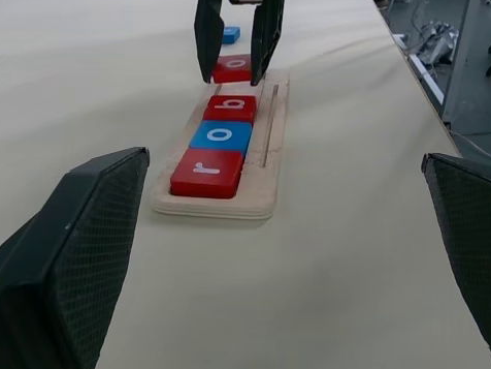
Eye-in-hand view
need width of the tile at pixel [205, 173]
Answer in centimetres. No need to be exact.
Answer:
3cm.
